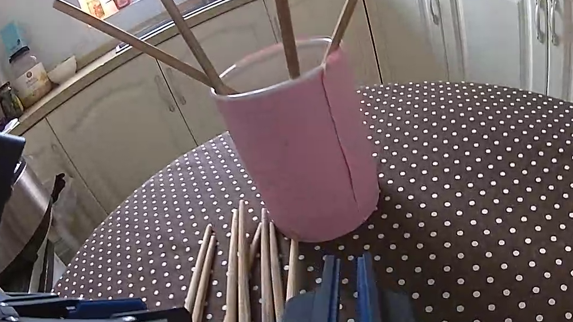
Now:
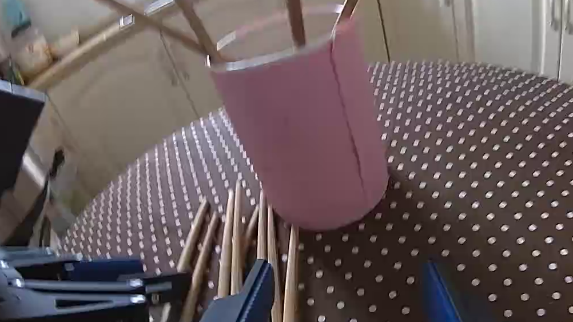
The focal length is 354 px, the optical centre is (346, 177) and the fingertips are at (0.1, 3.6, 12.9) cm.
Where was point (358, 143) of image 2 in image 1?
[350, 161]
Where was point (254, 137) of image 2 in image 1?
[255, 159]
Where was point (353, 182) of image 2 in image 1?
[346, 196]
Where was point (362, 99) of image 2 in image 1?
[352, 121]
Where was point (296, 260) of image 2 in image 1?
[296, 269]
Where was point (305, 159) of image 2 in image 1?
[302, 177]
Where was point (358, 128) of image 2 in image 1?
[350, 147]
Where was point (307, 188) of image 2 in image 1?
[305, 204]
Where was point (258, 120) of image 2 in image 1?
[259, 144]
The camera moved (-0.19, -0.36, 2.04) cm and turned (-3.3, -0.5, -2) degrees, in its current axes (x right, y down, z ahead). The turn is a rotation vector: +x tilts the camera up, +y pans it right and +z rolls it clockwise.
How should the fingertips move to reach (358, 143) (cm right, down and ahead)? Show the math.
Same point in image 1: (350, 161)
Lens distortion: small
With the camera's turn undone = (350, 161) rotated by (3.3, 0.5, 2) degrees = (354, 141)
Shift in x = 354 - 358 = -4 px, too small to triangulate
Depth ≈ 18.5 cm
Right of the camera = (x - centre x) · depth / focal length = (358 - 346) · 18.5 / 354 = 0.6 cm
Down from the camera = (y - centre y) · depth / focal length = (143 - 177) · 18.5 / 354 = -1.8 cm
From the fingertips = (right, down, depth) - fingertips = (0.6, -1.8, 18.5) - (0.1, 3.6, 12.9) = (0.5, -5.4, 5.6) cm
Would closing now pinch that exact spot? no
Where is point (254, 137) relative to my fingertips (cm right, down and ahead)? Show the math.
Same point in image 1: (255, 159)
Lens distortion: small
With the camera's turn undone = (255, 159) rotated by (3.3, 0.5, 2) degrees = (259, 135)
Shift in x = 259 - 254 = 5 px, too small to triangulate
Depth ≈ 17.4 cm
Right of the camera ≈ -4.7 cm
Down from the camera ≈ -2.0 cm
From the fingertips = (right, down, depth) - fingertips = (-4.7, -2.0, 17.4) - (0.1, 3.6, 12.9) = (-4.8, -5.6, 4.5) cm
Would closing now pinch that exact spot? no
